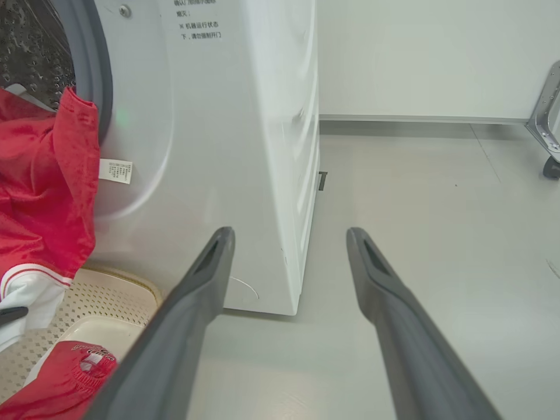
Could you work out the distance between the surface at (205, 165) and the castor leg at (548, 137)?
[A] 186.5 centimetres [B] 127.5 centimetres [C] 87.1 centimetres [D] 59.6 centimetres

C

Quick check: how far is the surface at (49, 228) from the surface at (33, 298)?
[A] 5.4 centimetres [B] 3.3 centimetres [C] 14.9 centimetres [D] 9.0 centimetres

D

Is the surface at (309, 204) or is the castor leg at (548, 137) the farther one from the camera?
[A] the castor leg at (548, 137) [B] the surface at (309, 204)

A

